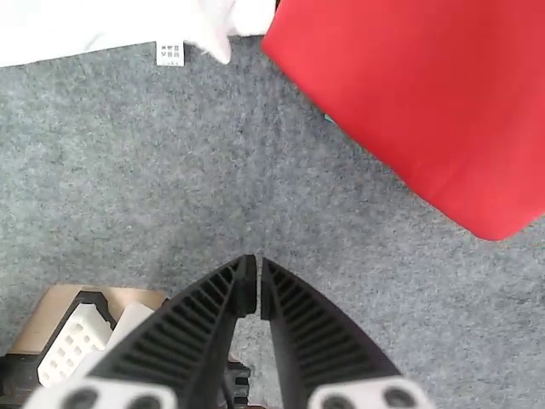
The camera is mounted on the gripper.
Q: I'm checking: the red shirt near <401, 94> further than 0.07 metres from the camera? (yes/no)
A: Yes.
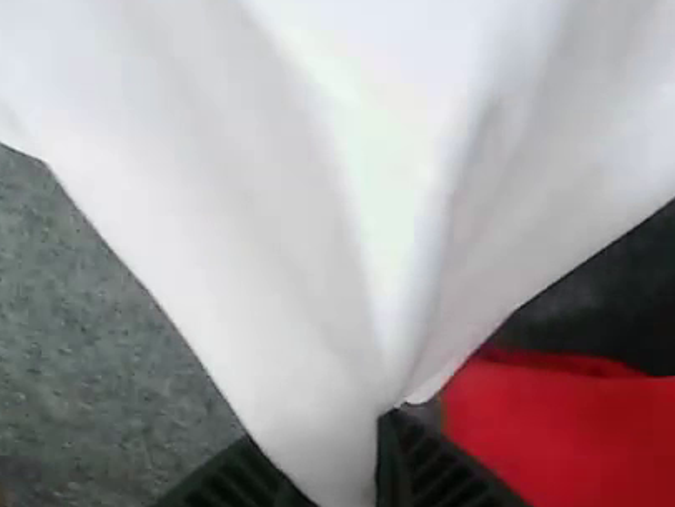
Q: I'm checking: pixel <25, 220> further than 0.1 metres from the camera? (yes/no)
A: Yes.
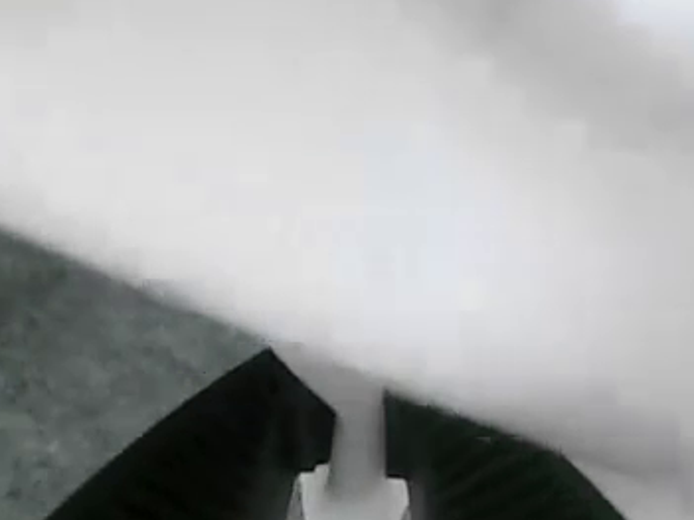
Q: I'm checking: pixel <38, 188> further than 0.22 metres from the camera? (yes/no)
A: No.
